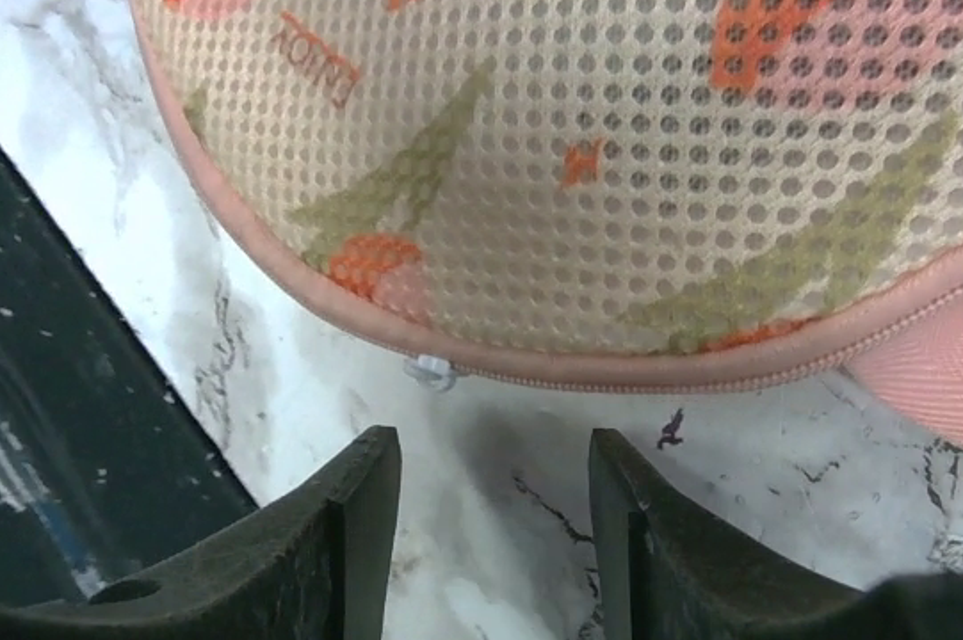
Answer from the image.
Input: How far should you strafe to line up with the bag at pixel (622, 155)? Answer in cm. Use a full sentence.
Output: The off-center distance of the bag from the gripper centerline is 2 centimeters right.
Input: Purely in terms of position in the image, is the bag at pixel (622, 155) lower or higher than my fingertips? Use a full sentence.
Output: The bag at pixel (622, 155) is higher in the image.
